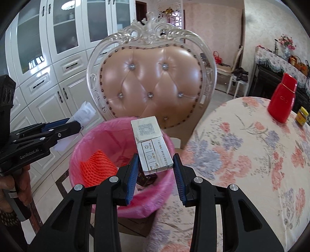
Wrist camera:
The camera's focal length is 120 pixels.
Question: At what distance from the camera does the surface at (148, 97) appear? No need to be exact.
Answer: 460 millimeters

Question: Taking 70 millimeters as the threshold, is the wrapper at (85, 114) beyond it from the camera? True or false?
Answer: true

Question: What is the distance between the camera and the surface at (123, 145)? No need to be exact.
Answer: 373 millimeters

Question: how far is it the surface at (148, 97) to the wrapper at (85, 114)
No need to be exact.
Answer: 330 millimeters

